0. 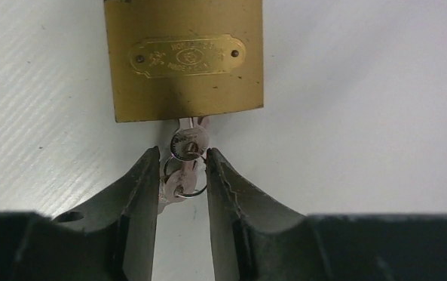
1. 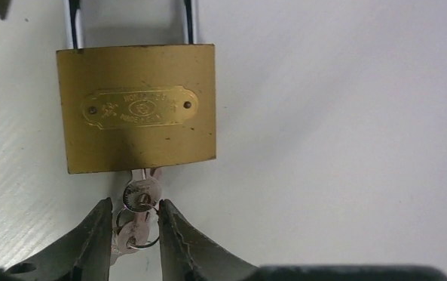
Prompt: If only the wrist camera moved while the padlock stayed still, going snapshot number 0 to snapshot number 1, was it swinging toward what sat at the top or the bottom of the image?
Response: the top

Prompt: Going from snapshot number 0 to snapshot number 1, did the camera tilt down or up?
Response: up

